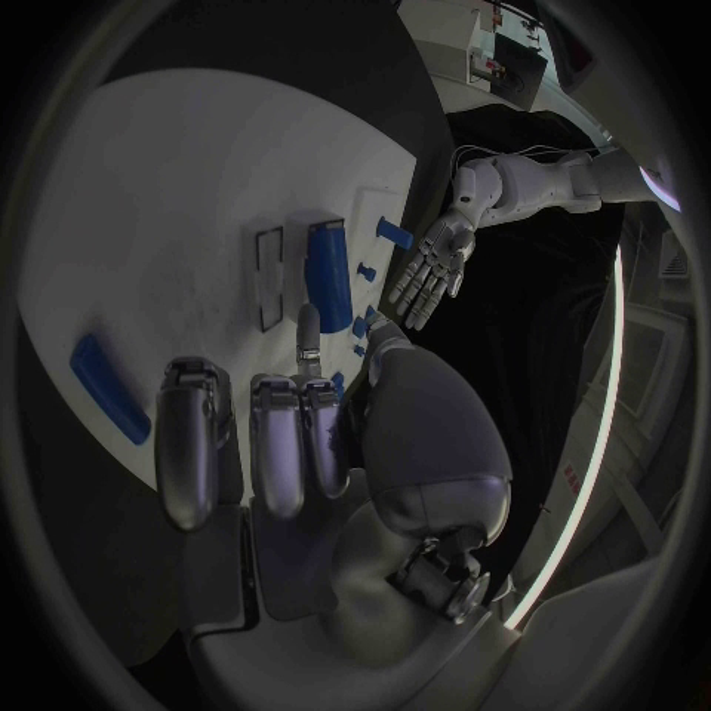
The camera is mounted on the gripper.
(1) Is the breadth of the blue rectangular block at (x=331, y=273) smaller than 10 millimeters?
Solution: no
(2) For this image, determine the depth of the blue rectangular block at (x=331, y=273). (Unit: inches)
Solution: approximately 4.9 inches
